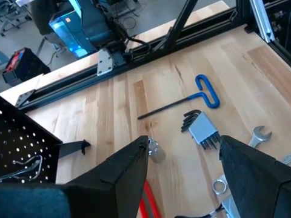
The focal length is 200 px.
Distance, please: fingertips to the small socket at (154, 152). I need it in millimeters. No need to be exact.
248 mm, roughly.
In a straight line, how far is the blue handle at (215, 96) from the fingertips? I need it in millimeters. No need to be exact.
315 mm in a straight line.
